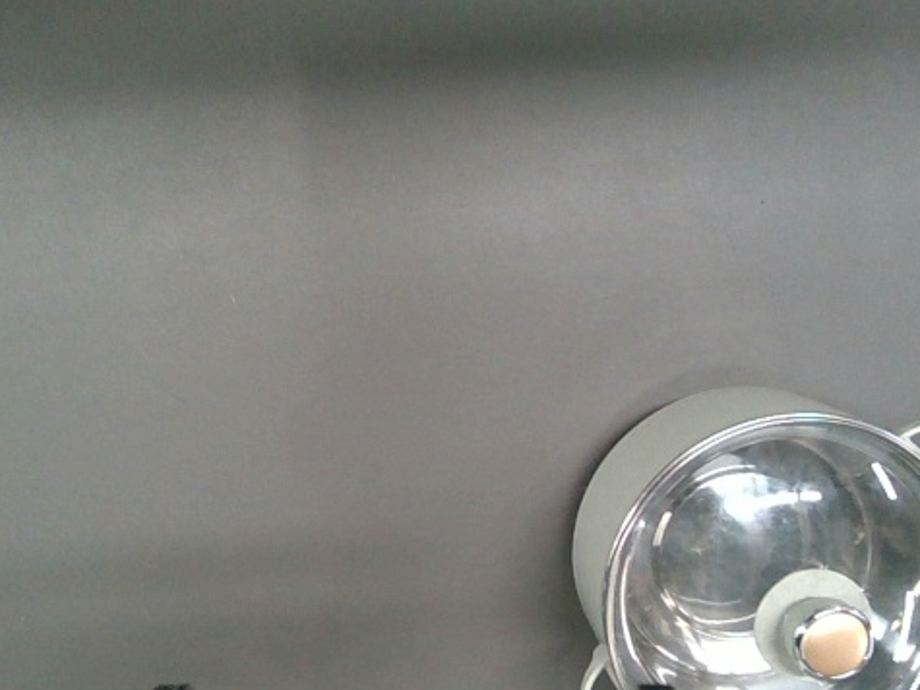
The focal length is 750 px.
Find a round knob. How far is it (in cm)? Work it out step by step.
Location: (835, 638)
Edge pixels: (797, 651), (869, 637)
Size in pixels = sqrt((869 - 797)**2 + (651 - 637)**2) = 73 px
Physical size ~ 4.2 cm
Distance = focal length * physical size / size in pixels = 750 * 4.2 / 73 = 43.2 cm
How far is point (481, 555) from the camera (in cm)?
60.4
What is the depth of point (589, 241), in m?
0.56
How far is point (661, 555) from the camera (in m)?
0.56
